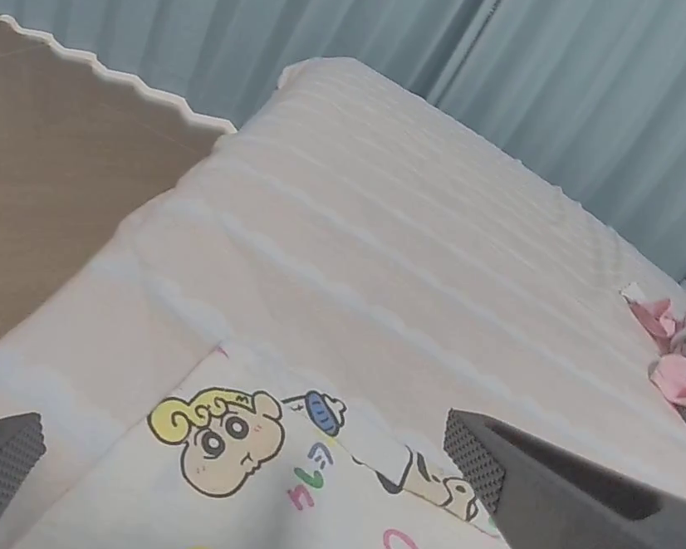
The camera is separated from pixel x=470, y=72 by 46.5 inches.
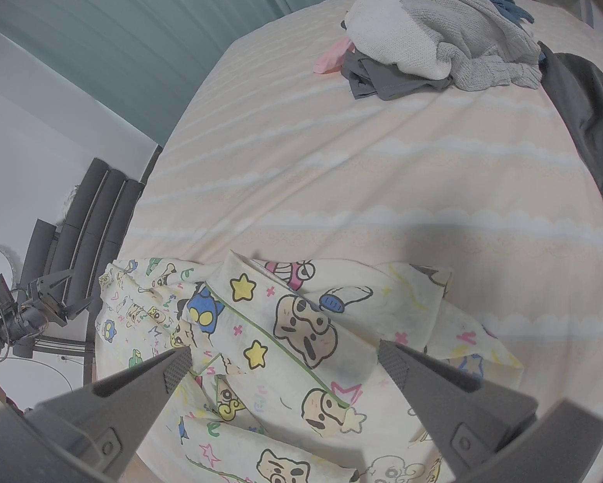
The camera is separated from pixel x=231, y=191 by 9.9 inches.
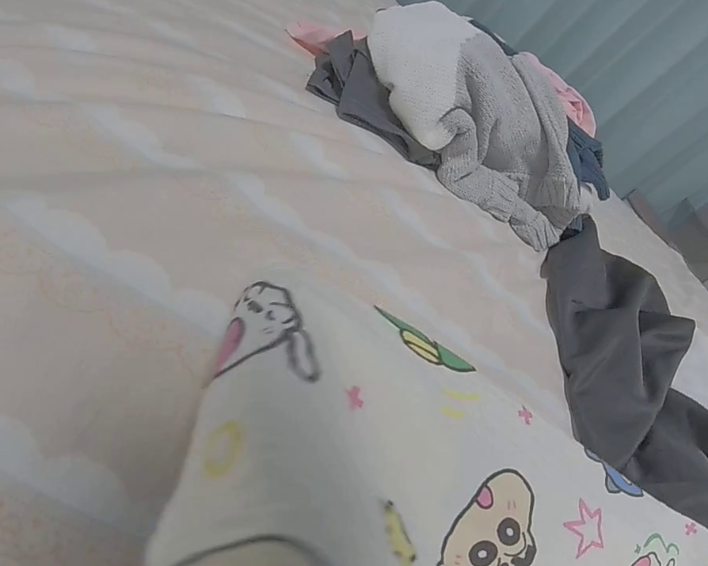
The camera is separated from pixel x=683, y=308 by 32.6 inches.
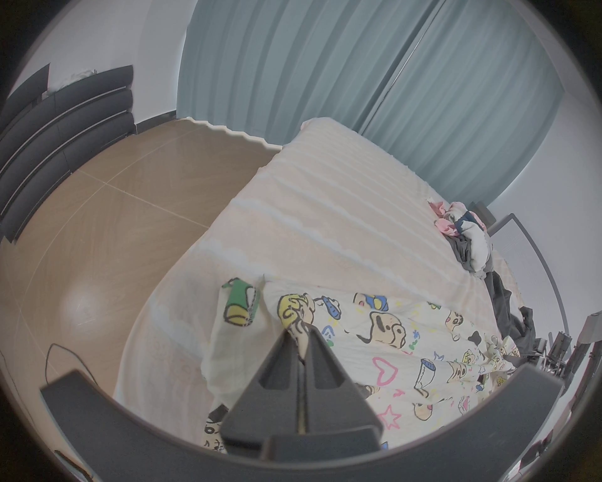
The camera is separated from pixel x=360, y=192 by 12.8 inches.
